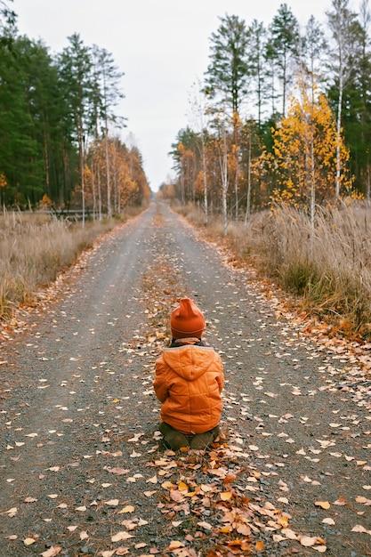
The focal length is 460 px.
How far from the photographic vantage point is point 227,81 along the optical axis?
91.7 feet

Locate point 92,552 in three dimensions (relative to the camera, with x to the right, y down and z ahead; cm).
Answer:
(-59, 172, 287)

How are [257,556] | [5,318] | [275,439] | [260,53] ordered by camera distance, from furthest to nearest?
[260,53], [5,318], [275,439], [257,556]

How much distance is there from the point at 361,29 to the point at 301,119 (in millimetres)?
12531

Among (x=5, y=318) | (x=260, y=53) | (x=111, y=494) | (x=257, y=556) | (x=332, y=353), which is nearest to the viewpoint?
(x=257, y=556)

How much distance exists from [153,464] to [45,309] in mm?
6620

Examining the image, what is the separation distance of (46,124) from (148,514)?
3863cm

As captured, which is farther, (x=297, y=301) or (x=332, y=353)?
(x=297, y=301)

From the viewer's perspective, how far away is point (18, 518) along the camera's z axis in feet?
10.6

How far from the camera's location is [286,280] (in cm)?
1028

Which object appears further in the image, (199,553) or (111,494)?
(111,494)

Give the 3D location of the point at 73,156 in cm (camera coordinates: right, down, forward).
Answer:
(-1173, -1280, 4775)

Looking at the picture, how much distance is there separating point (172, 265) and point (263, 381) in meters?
9.36

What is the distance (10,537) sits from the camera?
3.03 m

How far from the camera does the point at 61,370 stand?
6402 millimetres

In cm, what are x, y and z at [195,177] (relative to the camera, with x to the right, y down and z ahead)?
(107, -1107, 5003)

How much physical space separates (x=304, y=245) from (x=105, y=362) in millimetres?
5588

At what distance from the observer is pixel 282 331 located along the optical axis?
786 centimetres

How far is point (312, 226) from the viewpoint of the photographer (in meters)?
10.1

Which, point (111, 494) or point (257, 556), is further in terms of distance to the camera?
point (111, 494)

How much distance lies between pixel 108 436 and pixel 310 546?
2240 millimetres

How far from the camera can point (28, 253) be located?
41.2 ft

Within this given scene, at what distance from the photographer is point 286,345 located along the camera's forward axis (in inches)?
283
